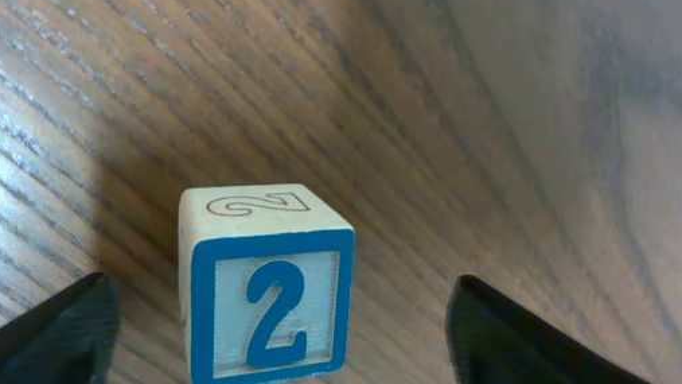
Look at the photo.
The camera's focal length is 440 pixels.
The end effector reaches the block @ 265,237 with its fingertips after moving 0.1 centimetres left, 2.5 centimetres up and 1.1 centimetres back.
